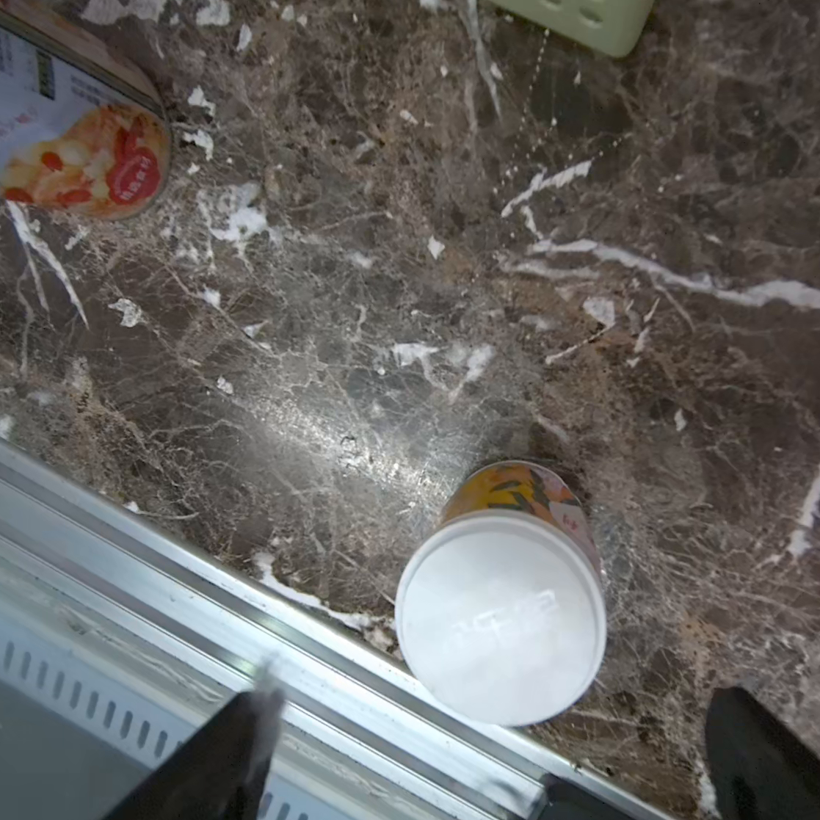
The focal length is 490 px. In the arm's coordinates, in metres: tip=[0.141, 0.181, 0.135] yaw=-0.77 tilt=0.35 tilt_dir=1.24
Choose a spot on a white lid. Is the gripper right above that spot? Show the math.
White lid: at (500, 608)
Spot straight below the gripper: (513, 590)
Gap right in the picture ≈ -0.004 m
Gap up in the picture ≈ -0.006 m
Picture right, in the arm's axes = (cos(yaw), sin(yaw)) = (cos(-0.77), sin(-0.77)) = (0.718, -0.696)
Picture up, in the arm's axes = (-sin(yaw), cos(yaw)) = (0.696, 0.718)
Move = gap right × picture right + gap up × picture up = -0.004 × (0.718, -0.696) + (-0.006) × (0.696, 0.718) = (-0.007, -0.002) m
New position = tip + move = (0.141, 0.181) + (-0.007, -0.002) = (0.134, 0.179) m
Distance to move = √((-0.007)² + (-0.002)²) = 0.007 m
Lined up (within 0.02 m)? 0.007 < 0.02, so yes
